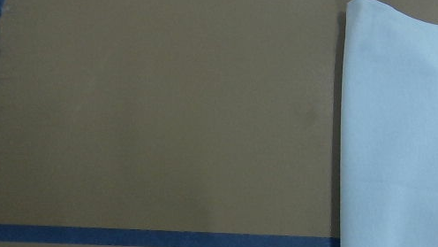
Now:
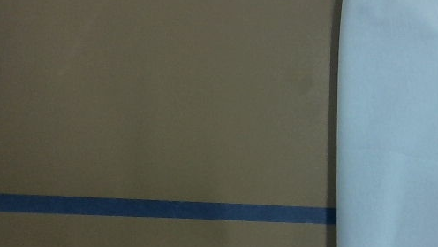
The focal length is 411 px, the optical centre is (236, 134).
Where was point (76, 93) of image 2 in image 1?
[92, 128]
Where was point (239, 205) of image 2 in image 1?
[248, 237]
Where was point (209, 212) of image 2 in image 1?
[219, 244]
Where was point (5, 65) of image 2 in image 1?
[25, 101]
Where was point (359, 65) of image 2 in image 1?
[361, 100]
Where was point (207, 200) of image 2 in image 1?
[217, 232]
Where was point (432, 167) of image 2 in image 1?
[431, 199]
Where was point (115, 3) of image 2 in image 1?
[129, 40]
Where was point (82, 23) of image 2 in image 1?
[98, 60]
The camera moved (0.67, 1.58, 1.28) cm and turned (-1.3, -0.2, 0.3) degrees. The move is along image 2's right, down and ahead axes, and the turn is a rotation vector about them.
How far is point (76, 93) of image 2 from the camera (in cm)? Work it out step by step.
Match in image 1: (92, 128)
Lens distortion: small
Corrected for the turn = (92, 128) rotated by (1.3, 0.2, -0.3) degrees = (93, 119)
Shift in y = 119 - 93 = 26 px
Pixels from centre = 119 - 134 = -15 px
Depth = (focal length · move down - pixels from centre · move ahead) / shift = (411 · 1.58 - (-15) · 1.28) / 26 = (649.38 - (-19.2)) / 26 = 668.58 / 26 = 25.7 cm
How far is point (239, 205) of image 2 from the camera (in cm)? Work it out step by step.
Match in image 1: (248, 237)
Lens distortion: small
Corrected for the turn = (248, 237) rotated by (1.3, 0.2, -0.3) degrees = (250, 227)
Shift in y = 227 - 205 = 22 px
Pixels from centre = 227 - 134 = 93 px
Depth = (focal length · move down - pixels from centre · move ahead) / shift = (411 · 1.58 - 93 · 1.28) / 22 = (649.38 - 119.04) / 22 = 530.34 / 22 = 24.1 cm
